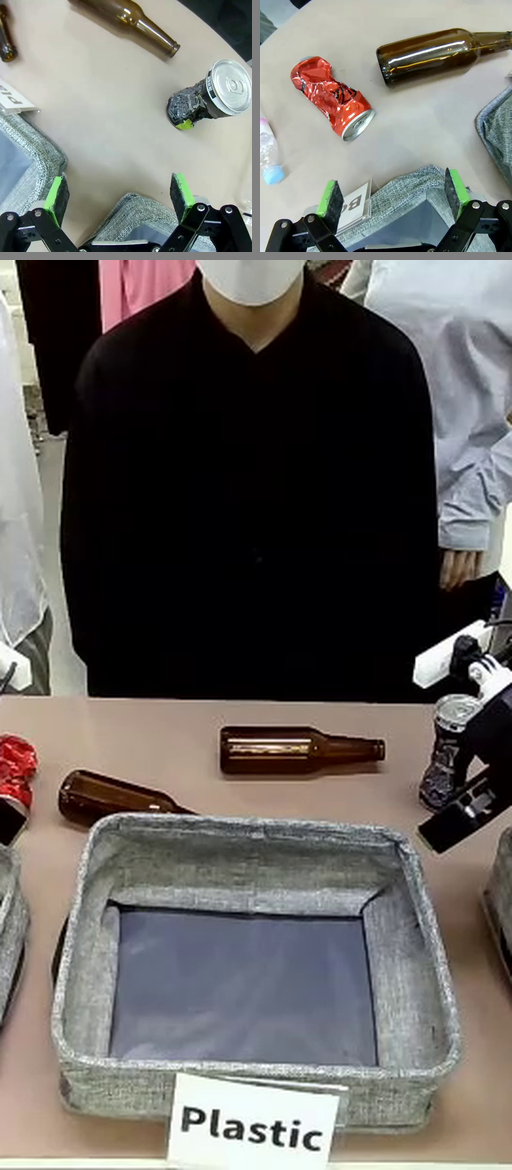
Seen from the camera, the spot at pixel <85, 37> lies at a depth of 27.1 cm.
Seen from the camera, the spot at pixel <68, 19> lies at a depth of 27.0 cm.
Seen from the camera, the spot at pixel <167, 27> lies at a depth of 30.4 cm.
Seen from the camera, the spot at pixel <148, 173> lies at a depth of 26.1 cm.
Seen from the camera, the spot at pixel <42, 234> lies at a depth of 7.3 cm.
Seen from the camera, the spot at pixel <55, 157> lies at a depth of 19.1 cm.
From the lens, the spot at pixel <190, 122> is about 24.7 cm away.
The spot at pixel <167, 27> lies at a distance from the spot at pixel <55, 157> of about 28.0 cm.
